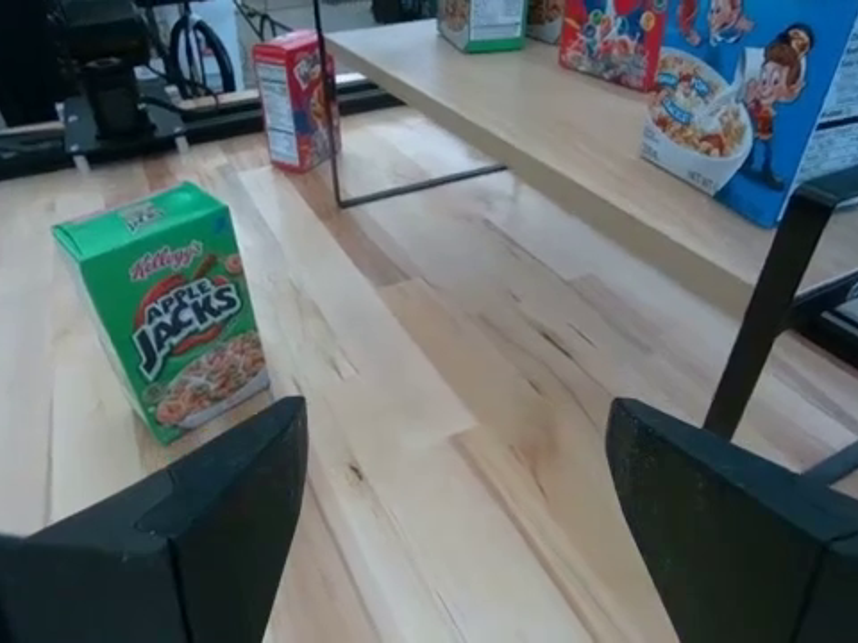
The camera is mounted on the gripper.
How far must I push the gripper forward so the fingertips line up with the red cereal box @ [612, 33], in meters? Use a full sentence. Ignoring sideways offset, the red cereal box @ [612, 33] is ahead of the fingertips along the gripper's pointing direction by 0.257 m.
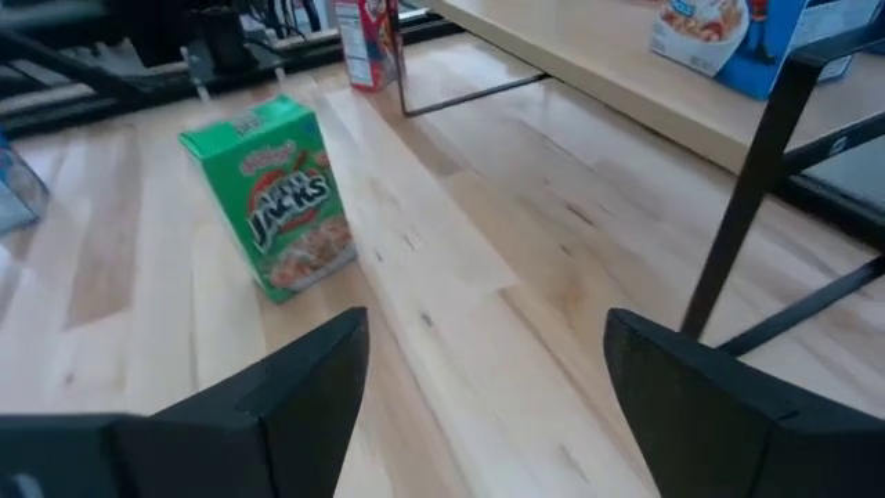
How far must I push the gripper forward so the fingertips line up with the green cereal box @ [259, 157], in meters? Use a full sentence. Ignoring sideways offset, the green cereal box @ [259, 157] is ahead of the fingertips along the gripper's pointing direction by 0.166 m.
